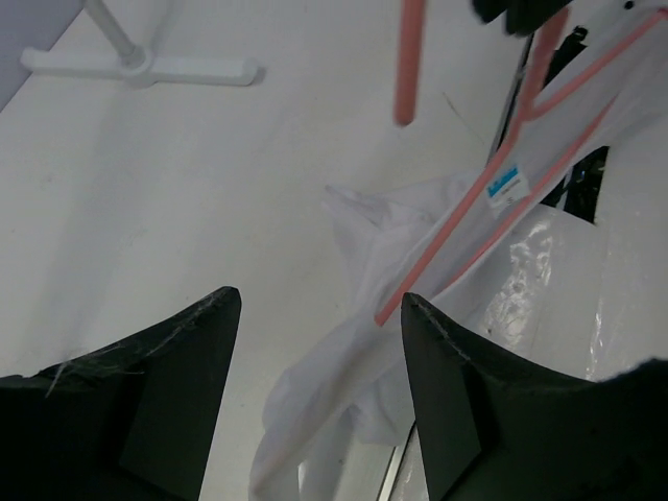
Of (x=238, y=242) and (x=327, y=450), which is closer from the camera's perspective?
(x=327, y=450)

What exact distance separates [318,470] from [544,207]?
0.40 m

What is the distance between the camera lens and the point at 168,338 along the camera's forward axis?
0.10 meters

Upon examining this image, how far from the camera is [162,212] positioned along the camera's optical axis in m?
0.53

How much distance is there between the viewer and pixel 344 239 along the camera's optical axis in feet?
1.64

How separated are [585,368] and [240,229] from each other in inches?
16.57

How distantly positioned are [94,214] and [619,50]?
2.011 ft

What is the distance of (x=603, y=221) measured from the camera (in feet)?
1.59

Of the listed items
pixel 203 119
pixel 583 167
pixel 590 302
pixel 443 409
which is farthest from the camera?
pixel 203 119

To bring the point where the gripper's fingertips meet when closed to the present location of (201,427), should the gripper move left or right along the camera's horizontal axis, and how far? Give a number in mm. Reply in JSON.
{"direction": "left", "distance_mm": 31}

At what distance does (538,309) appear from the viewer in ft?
1.48

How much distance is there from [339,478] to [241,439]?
10.9cm

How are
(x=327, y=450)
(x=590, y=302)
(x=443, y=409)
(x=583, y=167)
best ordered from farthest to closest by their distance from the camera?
(x=583, y=167) → (x=590, y=302) → (x=327, y=450) → (x=443, y=409)

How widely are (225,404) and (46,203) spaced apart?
37.4cm

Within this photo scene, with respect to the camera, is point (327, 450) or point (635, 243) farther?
point (635, 243)

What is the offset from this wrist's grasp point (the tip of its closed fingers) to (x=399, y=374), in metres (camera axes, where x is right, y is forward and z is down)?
(0.076, 0.292, 0.112)

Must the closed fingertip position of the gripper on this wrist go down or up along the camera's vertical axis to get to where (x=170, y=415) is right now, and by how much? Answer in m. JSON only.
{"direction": "down", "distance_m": 0.020}

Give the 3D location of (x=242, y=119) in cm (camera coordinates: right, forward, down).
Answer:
(-12.8, 57.3, -18.9)

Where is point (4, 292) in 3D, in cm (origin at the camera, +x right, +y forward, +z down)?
(-41.2, 50.7, 4.8)

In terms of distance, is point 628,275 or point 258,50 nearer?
point 628,275

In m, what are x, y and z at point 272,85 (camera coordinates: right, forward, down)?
(-0.088, 0.591, -0.245)

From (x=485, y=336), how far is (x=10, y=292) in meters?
0.57

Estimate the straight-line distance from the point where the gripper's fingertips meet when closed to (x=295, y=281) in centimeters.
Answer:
33.8

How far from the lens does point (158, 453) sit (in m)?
0.09

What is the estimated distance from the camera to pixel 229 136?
56.5 cm

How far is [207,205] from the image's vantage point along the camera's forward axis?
530 mm

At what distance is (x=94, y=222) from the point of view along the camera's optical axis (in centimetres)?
53.3
